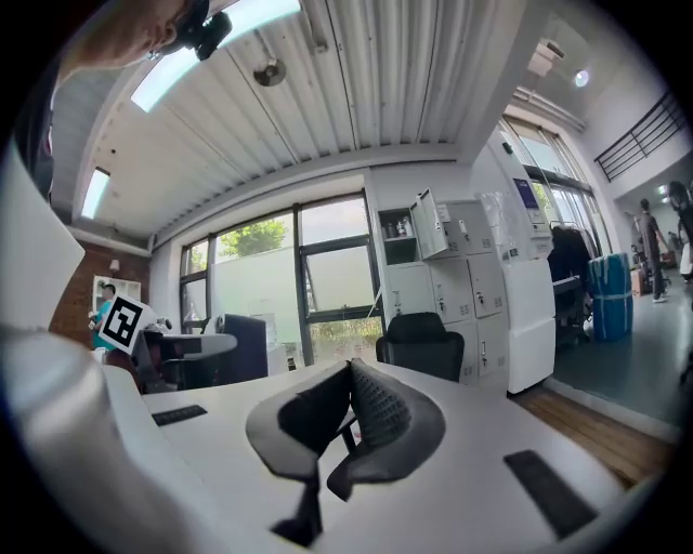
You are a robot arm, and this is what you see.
Question: What's nearer the camera in this picture, the point at <458, 144> or the point at <458, 209>?
1. the point at <458, 209>
2. the point at <458, 144>
Answer: 1

Question: Guess how far the point at <334, 277> is from the lens.
1. 2.0 metres
2. 1.4 metres
Answer: 1

Question: What's the distance to the point at <229, 261> from the camera position?
1. 4.7 metres
2. 3.3 metres
3. 2.3 metres
Answer: 3

